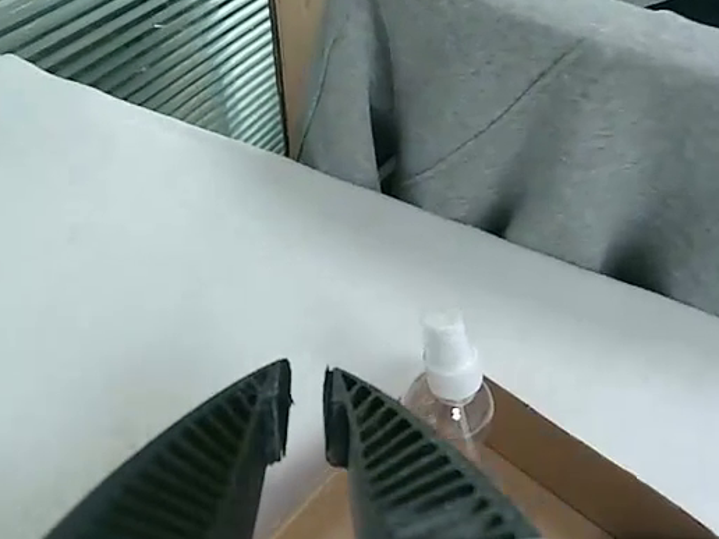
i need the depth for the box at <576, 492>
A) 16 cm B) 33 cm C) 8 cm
B)
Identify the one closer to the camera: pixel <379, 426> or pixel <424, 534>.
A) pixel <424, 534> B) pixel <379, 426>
A)
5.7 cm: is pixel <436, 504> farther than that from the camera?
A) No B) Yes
B)
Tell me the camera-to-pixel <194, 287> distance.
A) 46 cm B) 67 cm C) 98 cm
A)
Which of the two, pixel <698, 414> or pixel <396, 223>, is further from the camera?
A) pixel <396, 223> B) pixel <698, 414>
A)
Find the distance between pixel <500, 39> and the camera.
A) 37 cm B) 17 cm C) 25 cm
A)
